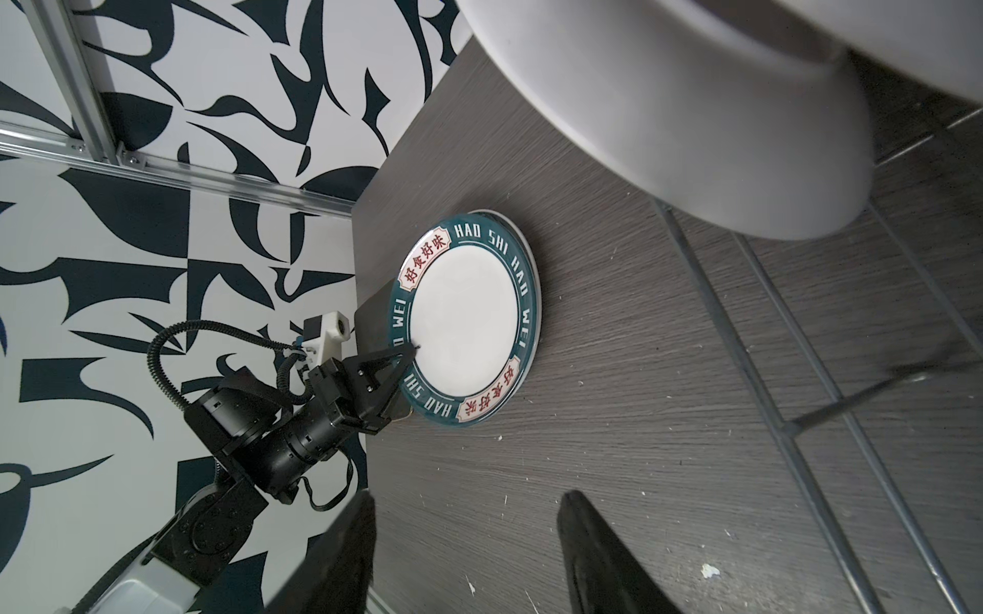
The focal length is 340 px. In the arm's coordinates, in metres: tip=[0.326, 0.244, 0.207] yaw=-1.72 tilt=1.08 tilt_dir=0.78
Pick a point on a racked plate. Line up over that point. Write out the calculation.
Racked plate: pixel (691, 106)
Going straight down, the gripper lands at: (737, 419)
Gap right in the picture ≈ 0.041 m (measured in the arm's xy plane; from this camera angle, the point appears left of the landing spot)
Gap up in the picture ≈ 0.105 m
Picture right, in the arm's axes = (cos(yaw), sin(yaw)) = (cos(-1.72), sin(-1.72)) = (-0.149, -0.989)
Picture up, in the arm's axes = (-sin(yaw), cos(yaw)) = (0.989, -0.149)
Move = gap right × picture right + gap up × picture up = 0.041 × (-0.149, -0.989) + 0.105 × (0.989, -0.149) = (0.098, -0.056) m
Target = tip + move = (0.326, 0.244) + (0.098, -0.056) = (0.424, 0.188) m
Distance to move = √(0.098² + (-0.056)²) = 0.113 m
Lined up already (within 0.02 m)? 0.113 ≥ 0.02, so no
